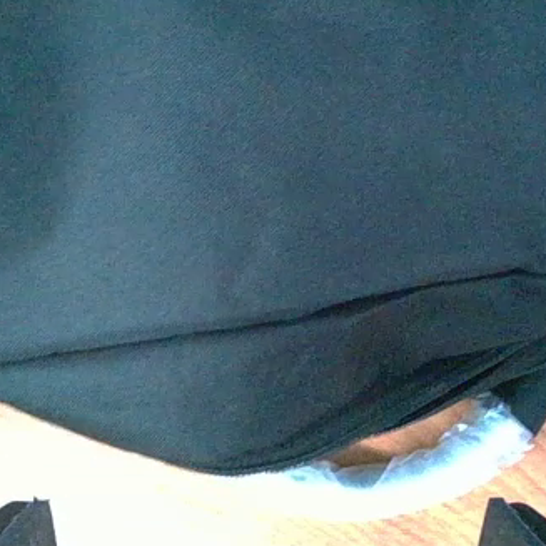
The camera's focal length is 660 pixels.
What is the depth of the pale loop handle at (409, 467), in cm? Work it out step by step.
Real size ≈ 8.6 cm
Edges: (281, 511), (526, 428)
Apparent size = sqrt((526 - 281)^2 + (511 - 428)^2) = 259 px
Distance from the camera = focal length * real size / apparent size = 660 * 8.6 / 259 = 21.9 cm
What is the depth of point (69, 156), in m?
0.18
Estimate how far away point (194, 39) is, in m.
0.17
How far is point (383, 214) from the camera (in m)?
0.17
